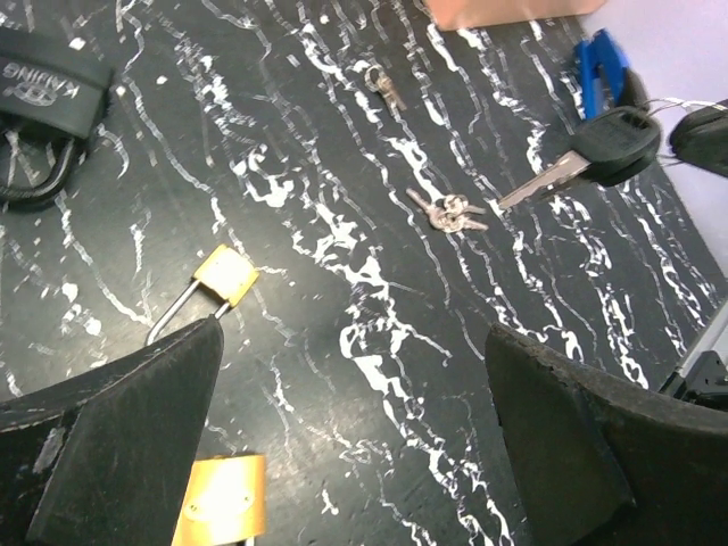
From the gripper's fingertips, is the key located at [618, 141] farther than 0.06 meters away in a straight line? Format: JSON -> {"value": true}
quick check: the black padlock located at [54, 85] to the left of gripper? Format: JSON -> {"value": true}
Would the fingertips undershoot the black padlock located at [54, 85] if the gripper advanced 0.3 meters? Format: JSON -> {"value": false}
